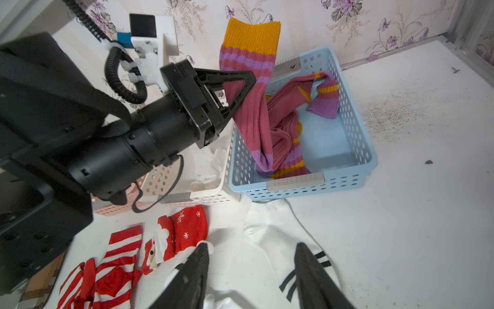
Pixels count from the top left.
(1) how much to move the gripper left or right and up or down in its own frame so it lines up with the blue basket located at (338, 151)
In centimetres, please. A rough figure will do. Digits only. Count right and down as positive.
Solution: 17, 5
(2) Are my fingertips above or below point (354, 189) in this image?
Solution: Below
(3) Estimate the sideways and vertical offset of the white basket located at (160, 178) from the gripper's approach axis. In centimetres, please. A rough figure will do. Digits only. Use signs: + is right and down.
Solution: -21, 15
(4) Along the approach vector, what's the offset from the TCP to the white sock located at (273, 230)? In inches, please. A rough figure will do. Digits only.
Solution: 6
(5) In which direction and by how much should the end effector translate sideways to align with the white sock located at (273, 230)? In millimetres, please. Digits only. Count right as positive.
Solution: 41
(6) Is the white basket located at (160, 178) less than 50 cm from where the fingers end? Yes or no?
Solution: Yes
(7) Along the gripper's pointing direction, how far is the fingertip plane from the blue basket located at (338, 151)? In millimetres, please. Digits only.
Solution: 231
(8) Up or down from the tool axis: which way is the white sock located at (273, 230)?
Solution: down
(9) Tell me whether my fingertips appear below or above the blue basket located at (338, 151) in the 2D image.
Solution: Below
